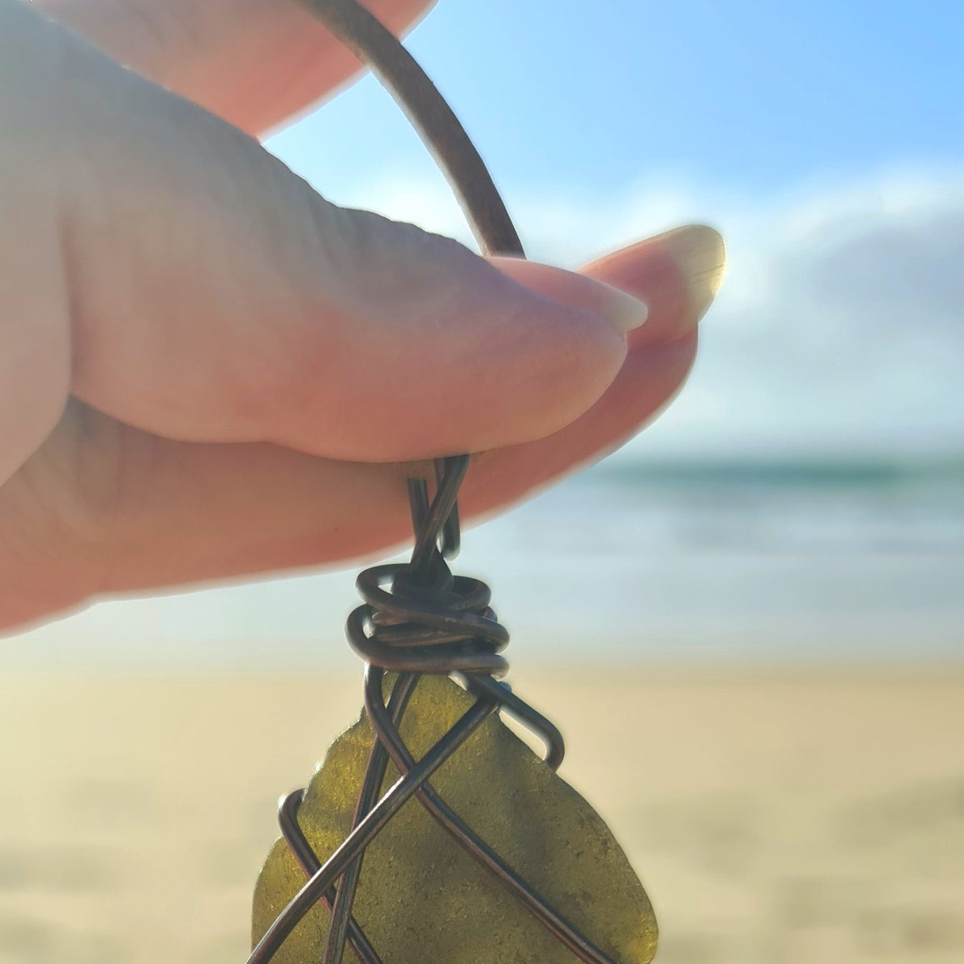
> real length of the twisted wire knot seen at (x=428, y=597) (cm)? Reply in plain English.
Somewhere around 1.3 centimetres.
